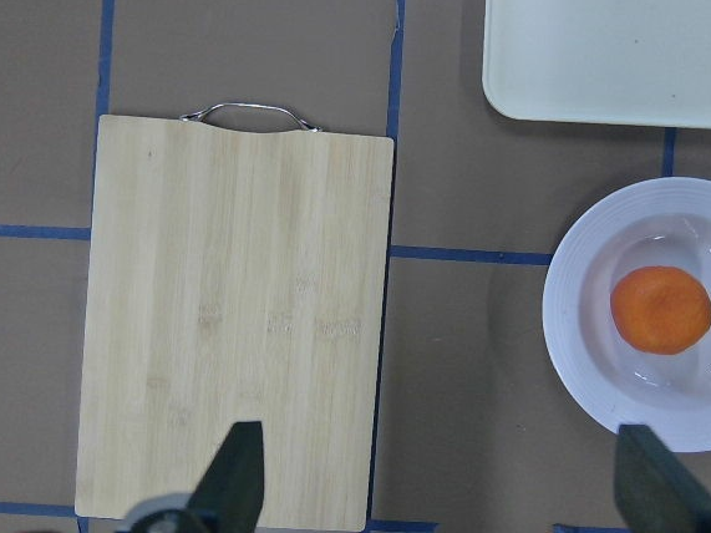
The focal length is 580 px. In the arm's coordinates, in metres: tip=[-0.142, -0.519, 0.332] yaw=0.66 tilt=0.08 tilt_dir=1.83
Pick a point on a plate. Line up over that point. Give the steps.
Plate: at (707, 396)
Where the gripper would land: (391, 291)
Gap right in the image ≈ 0.276 m
Gap up in the image ≈ -0.096 m
Image right, in the arm's axes = (cos(yaw), sin(yaw)) = (cos(0.66), sin(0.66)) = (0.790, 0.613)
Image up, in the arm's axes = (-sin(yaw), cos(yaw)) = (-0.613, 0.790)
Move = gap right × image right + gap up × image up = 0.276 × (0.790, 0.613) + (-0.096) × (-0.613, 0.790) = (0.277, 0.093) m
New position = tip + move = (-0.142, -0.519) + (0.277, 0.093) = (0.135, -0.426) m
Distance to move = √(0.277² + 0.093²) = 0.292 m
Lined up before the move (within 0.02 m)? 0.292 ≥ 0.02, so no
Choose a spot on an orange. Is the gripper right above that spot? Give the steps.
Orange: at (661, 308)
Where the gripper would land: (391, 291)
Gap right in the image ≈ 0.212 m
Gap up in the image ≈ -0.010 m
Image right, in the arm's axes = (cos(yaw), sin(yaw)) = (cos(0.66), sin(0.66)) = (0.790, 0.613)
Image up, in the arm's axes = (-sin(yaw), cos(yaw)) = (-0.613, 0.790)
Move = gap right × image right + gap up × image up = 0.212 × (0.790, 0.613) + (-0.010) × (-0.613, 0.790) = (0.174, 0.122) m
New position = tip + move = (-0.142, -0.519) + (0.174, 0.122) = (0.032, -0.397) m
Distance to move = √(0.174² + 0.122²) = 0.213 m
Lined up (within 0.02 m)? 0.213 ≥ 0.02, so no
